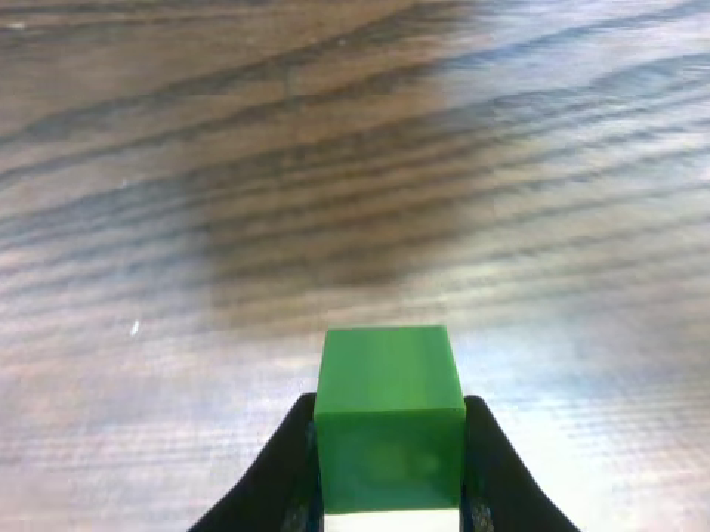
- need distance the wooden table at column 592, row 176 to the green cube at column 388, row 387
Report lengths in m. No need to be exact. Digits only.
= 0.09
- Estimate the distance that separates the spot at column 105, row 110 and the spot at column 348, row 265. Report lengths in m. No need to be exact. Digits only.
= 0.07
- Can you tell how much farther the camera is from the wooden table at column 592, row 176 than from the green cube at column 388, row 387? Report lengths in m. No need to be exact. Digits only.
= 0.04
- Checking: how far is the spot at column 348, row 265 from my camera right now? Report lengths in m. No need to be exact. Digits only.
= 0.14
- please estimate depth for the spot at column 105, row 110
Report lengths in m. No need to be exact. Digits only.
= 0.13
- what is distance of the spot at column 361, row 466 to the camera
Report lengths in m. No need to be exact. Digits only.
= 0.08
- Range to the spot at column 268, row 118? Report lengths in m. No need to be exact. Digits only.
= 0.13
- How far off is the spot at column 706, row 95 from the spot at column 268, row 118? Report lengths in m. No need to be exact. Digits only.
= 0.11
